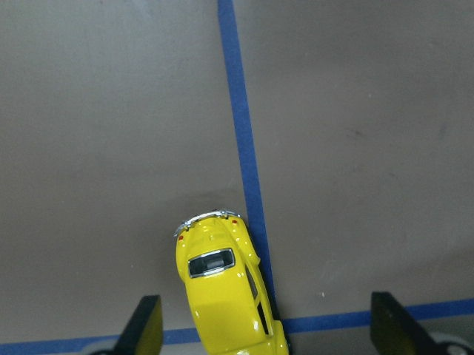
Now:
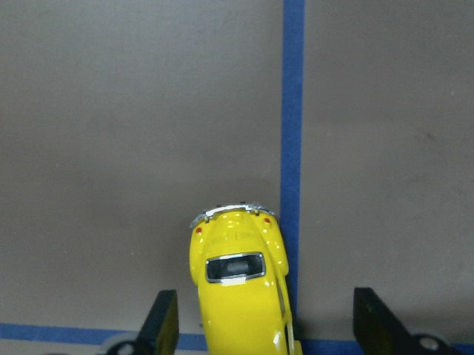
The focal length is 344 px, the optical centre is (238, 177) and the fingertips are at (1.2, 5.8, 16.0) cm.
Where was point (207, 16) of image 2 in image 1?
[165, 65]
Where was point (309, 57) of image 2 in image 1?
[249, 84]
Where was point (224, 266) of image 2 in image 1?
[203, 263]
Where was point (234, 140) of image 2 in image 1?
[201, 160]
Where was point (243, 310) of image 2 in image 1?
[221, 297]
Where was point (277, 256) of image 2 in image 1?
[246, 249]
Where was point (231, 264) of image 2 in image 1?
[209, 261]
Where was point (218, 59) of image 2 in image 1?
[178, 97]
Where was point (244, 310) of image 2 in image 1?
[222, 297]
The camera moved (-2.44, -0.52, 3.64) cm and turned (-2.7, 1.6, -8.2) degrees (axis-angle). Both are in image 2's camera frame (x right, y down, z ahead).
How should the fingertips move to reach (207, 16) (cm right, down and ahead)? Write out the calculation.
Same point in image 1: (165, 65)
Lens distortion: small
Without the rotation = (165, 65) rotated by (2.7, -1.6, 8.2) degrees = (172, 36)
Shift in x = 172 - 207 = -35 px
Pixels from centre = 172 - 238 = -66 px
Depth = (focal length × move right - pixels from centre × move ahead) / shift = (344 × (-2.44) - (-66) × 3.64) / (-35) = (-839.36 - (-240.24)) / (-35) = -599.12 / (-35) = 17.1 cm
Right of the camera = (x - centre x) × depth / focal length = (207 - 238) × 17.1 / 344 = -1.5 cm
Down from the camera = (y - centre y) × depth / focal length = (16 - 177) × 17.1 / 344 = -8.0 cm
Offset = (right, down, depth) - fingertips = (-1.5, -8.0, 17.1) - (1.2, 5.8, 16.0) = (-2.7, -13.8, 1.1) cm
Would closing now pinch that exact spot? no
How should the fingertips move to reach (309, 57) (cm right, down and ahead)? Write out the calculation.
Same point in image 1: (249, 84)
Lens distortion: small
Without the rotation = (249, 84) rotated by (2.7, -1.6, 8.2) degrees = (254, 68)
Shift in x = 254 - 309 = -55 px
Pixels from centre = 254 - 238 = 16 px
Depth = (focal length × move right - pixels from centre × move ahead) / shift = (344 × (-2.44) - 16 × 3.64) / (-55) = (-839.36 - 58.24) / (-55) = -897.6 / (-55) = 16.3 cm
Right of the camera = (x - centre x) × depth / focal length = (309 - 238) × 16.3 / 344 = 3.4 cm
Down from the camera = (y - centre y) × depth / focal length = (57 - 177) × 16.3 / 344 = -5.7 cm
Offset = (right, down, depth) - fingertips = (3.4, -5.7, 16.3) - (1.2, 5.8, 16.0) = (2.2, -11.5, 0.3) cm
Would closing now pinch that exact spot? no
